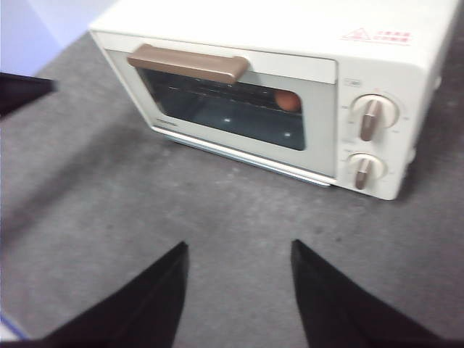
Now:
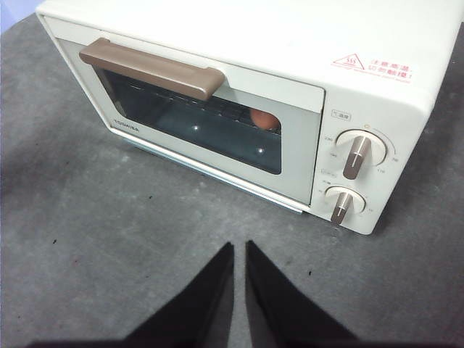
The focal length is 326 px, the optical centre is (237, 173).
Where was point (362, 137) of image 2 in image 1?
[374, 100]
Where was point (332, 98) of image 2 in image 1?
[343, 68]
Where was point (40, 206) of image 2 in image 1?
[96, 198]
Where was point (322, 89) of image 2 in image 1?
[334, 61]
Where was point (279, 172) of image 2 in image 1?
[304, 148]
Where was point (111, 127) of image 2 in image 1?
[153, 125]
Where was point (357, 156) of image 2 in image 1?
[369, 117]
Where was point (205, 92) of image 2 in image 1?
[233, 76]
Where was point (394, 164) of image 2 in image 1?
[406, 123]
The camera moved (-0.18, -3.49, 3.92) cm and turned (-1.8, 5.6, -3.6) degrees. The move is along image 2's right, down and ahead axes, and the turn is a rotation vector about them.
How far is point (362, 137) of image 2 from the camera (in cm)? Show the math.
In image 1: (374, 100)
Lens distortion: small
Corrected for the turn = (374, 100) rotated by (1.8, -5.6, 3.6) degrees = (343, 100)
Parallax in y = 100 - 137 = -37 px
Pixels from centre = 100 - 173 = -73 px
Depth = (focal length * move down - pixels from centre * move ahead) / parallax = (326 * (-3.49) - (-73) * 3.92) / (-37) = (-1137.74 - (-286.16)) / (-37) = -851.58 / (-37) = 23.0 cm
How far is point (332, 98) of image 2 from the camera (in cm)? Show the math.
In image 1: (343, 68)
Lens distortion: small
Corrected for the turn = (343, 68) rotated by (1.8, -5.6, 3.6) degrees = (316, 65)
Parallax in y = 65 - 98 = -33 px
Pixels from centre = 65 - 173 = -108 px
Depth = (focal length * move down - pixels from centre * move ahead) / parallax = (326 * (-3.49) - (-108) * 3.92) / (-33) = (-1137.74 - (-423.36)) / (-33) = -714.38 / (-33) = 21.6 cm
